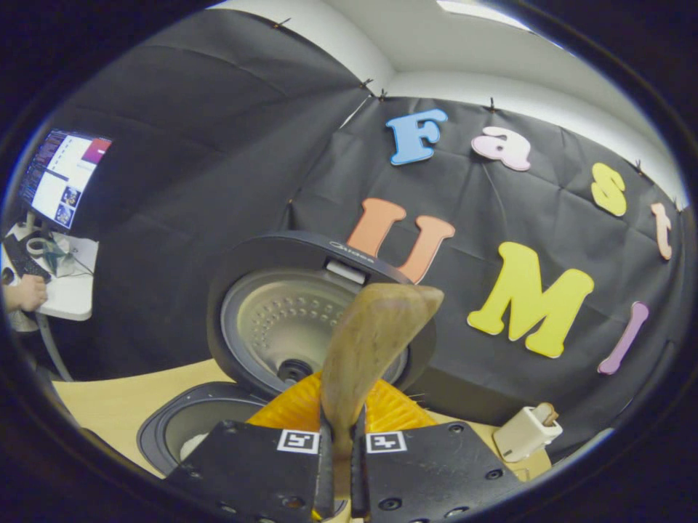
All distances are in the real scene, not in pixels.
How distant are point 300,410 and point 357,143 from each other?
1057 millimetres

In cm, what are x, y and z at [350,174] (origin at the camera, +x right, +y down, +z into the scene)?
(0.8, -38.5, 87.8)

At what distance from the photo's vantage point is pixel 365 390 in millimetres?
81

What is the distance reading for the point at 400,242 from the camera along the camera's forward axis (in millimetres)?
757

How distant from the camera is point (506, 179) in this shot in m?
0.679

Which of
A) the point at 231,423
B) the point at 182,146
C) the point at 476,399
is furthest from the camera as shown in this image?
the point at 182,146

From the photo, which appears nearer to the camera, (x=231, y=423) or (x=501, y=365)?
(x=231, y=423)

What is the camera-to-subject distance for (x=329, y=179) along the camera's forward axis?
0.882 meters

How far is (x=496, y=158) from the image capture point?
71.6cm

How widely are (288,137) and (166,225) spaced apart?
578 millimetres

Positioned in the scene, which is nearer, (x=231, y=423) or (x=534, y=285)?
(x=231, y=423)

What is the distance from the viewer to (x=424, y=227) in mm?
747

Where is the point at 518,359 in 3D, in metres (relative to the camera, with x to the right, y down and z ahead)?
(0.496, 0.301, 0.502)

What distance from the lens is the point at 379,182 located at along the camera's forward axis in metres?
0.861

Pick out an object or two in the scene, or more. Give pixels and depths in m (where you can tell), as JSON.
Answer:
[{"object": "table", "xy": [110, 407]}, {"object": "raised lid", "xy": [284, 312]}, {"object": "white chopstick holder", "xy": [526, 433]}, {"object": "wooden spoon", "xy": [372, 341], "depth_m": 0.079}, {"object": "pot", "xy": [186, 428]}]

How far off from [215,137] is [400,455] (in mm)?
947

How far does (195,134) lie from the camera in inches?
23.89

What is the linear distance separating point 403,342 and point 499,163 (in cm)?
95.8
